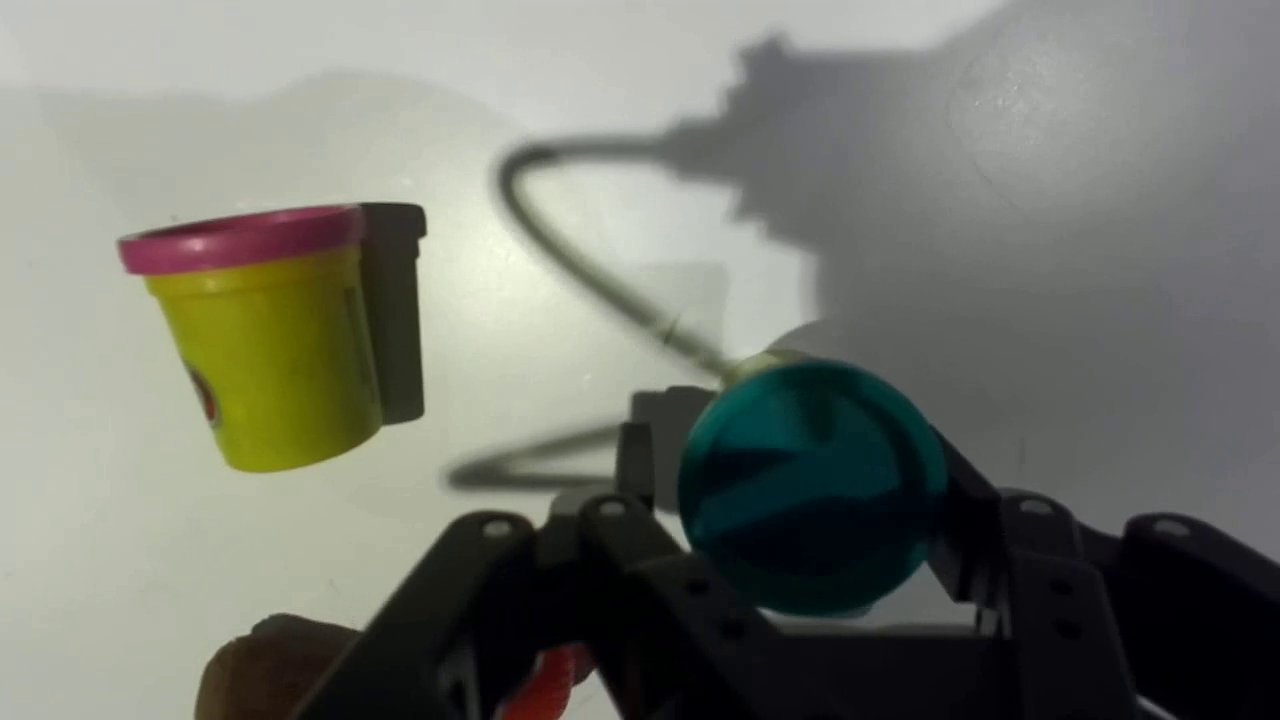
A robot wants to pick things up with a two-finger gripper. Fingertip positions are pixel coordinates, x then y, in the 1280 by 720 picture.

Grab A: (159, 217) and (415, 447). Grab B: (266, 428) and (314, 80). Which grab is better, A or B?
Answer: A

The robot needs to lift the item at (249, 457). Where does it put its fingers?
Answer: [[146, 319], [450, 331]]

